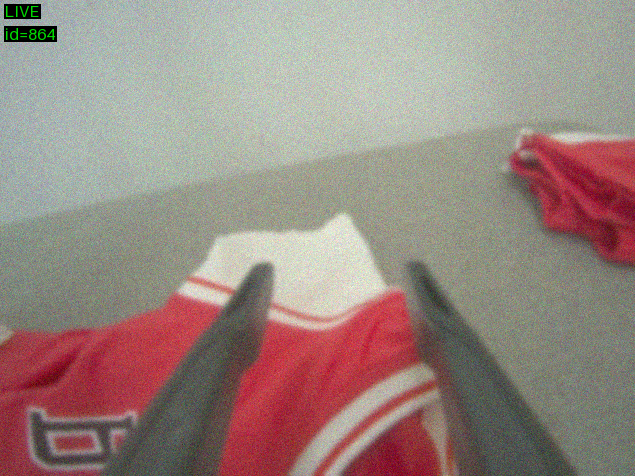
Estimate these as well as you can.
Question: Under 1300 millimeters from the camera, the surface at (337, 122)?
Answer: Yes.

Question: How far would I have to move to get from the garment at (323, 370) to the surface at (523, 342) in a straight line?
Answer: Roughly 117 millimeters.

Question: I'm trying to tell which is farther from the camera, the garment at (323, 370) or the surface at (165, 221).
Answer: The surface at (165, 221) is further away.

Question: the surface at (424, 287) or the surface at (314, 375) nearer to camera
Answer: The surface at (424, 287) is closer to the camera.

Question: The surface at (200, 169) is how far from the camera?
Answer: Looks like 653 millimeters.

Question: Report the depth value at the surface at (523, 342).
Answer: About 168 millimeters from the camera.

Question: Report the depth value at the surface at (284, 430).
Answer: 129 millimeters, roughly.

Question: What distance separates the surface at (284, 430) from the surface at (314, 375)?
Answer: About 25 millimeters, straight-line.

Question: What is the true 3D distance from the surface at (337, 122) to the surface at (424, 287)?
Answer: The distance is about 546 millimeters.

